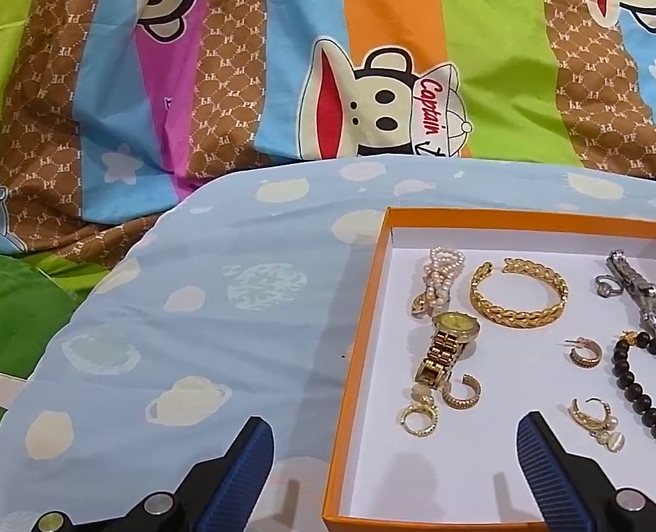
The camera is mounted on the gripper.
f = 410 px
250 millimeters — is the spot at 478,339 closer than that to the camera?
Yes
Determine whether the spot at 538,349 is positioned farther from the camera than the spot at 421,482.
Yes
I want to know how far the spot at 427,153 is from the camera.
The spot at 427,153 sits about 461 millimeters away.
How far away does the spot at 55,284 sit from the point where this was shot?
Roughly 440 millimeters.
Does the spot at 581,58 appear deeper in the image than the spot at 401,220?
Yes
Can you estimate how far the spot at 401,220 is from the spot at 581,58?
I'd say 418 millimeters.
